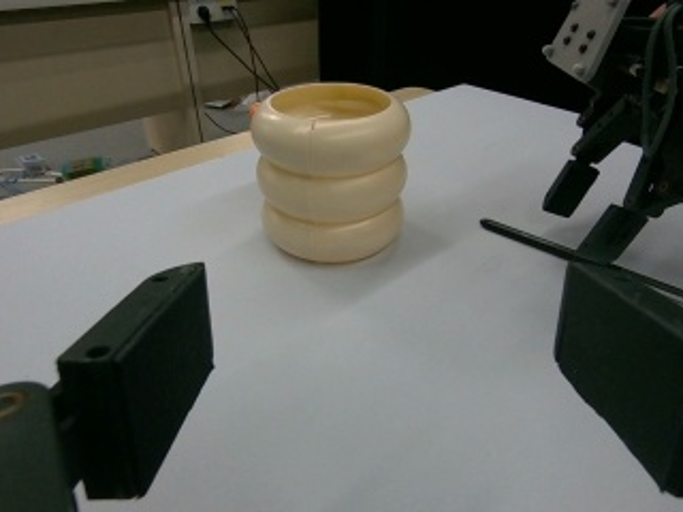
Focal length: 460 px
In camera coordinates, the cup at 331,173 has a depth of 10.8 in.
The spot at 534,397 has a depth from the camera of 9.0 in.
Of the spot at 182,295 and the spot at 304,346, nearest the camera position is the spot at 182,295.
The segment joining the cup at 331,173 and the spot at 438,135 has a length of 11.0 in.
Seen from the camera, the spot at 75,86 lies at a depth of 56.0 in.
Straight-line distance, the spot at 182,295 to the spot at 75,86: 64.4 in.
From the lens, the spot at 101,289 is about 11.8 in away.
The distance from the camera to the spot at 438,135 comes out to 20.3 in.
